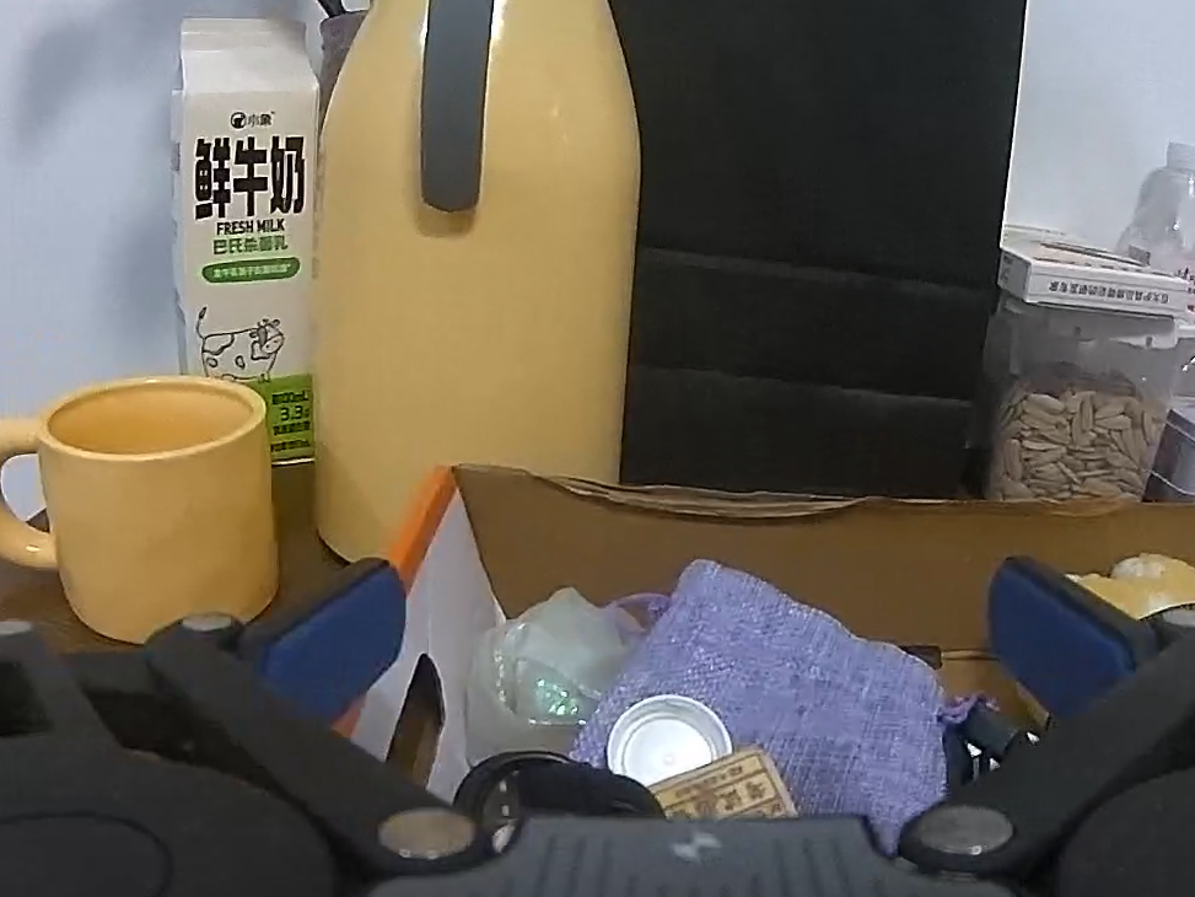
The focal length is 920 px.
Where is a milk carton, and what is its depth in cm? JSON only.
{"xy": [249, 103], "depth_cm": 40.2}
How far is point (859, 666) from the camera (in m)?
0.253
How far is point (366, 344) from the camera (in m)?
0.338
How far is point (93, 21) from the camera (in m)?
0.551
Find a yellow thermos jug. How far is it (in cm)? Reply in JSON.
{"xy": [474, 225], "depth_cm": 32.3}
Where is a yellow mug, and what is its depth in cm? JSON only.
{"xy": [154, 470], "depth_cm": 27.1}
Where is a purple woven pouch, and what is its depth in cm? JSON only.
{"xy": [843, 713], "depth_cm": 22.8}
